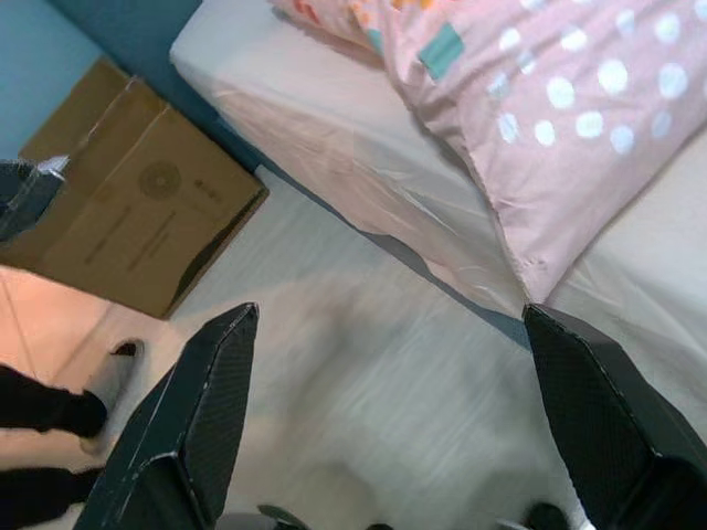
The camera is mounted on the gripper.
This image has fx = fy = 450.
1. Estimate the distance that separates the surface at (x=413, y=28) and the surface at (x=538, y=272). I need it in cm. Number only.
18.5
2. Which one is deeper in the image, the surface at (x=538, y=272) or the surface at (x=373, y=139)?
surface at (x=373, y=139)
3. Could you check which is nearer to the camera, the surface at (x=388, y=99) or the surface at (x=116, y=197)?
surface at (x=388, y=99)
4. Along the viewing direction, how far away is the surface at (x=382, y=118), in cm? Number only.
46.1
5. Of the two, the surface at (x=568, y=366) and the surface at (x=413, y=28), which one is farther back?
surface at (x=413, y=28)
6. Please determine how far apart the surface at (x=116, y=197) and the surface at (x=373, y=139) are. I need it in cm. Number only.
64.7
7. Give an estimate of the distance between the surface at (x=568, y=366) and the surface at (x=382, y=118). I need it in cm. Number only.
40.6
